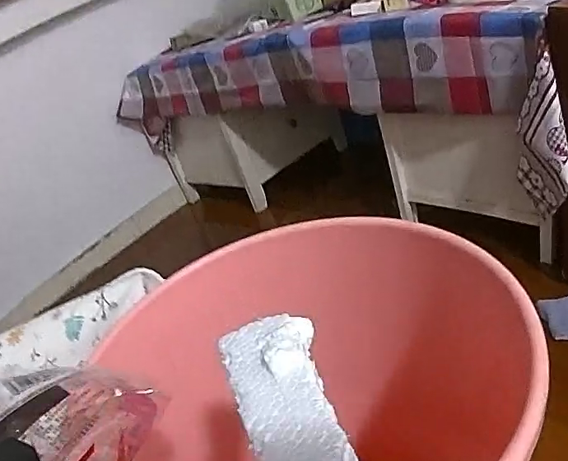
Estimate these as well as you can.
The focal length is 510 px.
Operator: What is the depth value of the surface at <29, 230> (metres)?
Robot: 1.458 m
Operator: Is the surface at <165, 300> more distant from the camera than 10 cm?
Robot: Yes
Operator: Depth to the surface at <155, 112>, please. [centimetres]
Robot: 157.1 cm
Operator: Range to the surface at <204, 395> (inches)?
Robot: 11.6 in
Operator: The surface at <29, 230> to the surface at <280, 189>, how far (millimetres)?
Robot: 812 mm
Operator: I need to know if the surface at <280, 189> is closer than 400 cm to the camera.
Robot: Yes
